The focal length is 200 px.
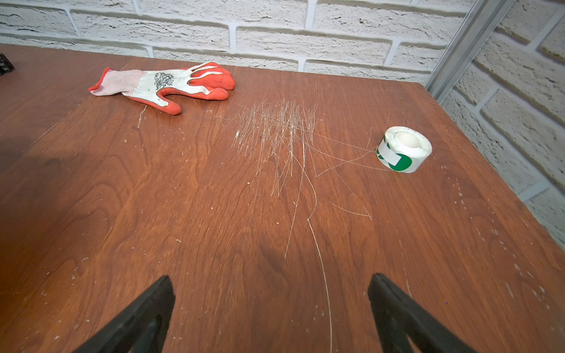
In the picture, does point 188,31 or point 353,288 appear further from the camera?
point 188,31

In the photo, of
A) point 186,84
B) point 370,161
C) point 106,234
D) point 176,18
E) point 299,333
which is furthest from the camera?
point 176,18

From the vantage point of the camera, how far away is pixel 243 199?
0.675 feet

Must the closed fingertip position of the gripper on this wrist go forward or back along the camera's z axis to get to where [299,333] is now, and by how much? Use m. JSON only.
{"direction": "forward", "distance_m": 0.046}

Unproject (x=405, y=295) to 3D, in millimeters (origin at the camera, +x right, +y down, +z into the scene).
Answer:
(50, 43, 76)

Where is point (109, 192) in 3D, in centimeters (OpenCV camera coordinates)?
(-16.9, 1.7, 20.2)

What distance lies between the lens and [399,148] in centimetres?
24.1

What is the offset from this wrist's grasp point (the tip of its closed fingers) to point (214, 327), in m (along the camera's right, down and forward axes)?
(-0.044, 0.051, 0.046)

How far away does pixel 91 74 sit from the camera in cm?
34.4

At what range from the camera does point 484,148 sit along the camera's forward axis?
0.349m

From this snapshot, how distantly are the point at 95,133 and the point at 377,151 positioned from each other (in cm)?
36.8

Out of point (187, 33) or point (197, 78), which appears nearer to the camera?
point (197, 78)

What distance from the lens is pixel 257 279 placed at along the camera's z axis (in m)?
0.160

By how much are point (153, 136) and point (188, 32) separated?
26.7 centimetres

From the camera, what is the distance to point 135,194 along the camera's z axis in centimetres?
20.2

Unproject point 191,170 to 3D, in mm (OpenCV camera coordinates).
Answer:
(-96, -5, 225)

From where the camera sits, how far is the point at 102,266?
0.160 meters

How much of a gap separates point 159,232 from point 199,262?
4.8 centimetres

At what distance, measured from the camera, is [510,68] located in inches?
12.50

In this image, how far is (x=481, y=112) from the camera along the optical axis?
1.174ft

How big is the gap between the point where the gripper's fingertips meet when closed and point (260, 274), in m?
0.073

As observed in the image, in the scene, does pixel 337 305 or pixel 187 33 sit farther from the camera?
pixel 187 33

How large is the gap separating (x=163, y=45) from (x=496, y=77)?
0.634 meters

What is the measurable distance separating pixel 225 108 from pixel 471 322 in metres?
0.344

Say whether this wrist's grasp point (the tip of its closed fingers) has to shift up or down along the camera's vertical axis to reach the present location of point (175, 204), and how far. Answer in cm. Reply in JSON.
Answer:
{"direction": "up", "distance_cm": 2.3}

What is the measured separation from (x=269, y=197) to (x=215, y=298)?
0.096 meters

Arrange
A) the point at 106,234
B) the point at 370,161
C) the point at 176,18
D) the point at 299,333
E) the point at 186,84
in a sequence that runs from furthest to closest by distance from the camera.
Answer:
the point at 176,18 > the point at 186,84 > the point at 370,161 > the point at 106,234 > the point at 299,333
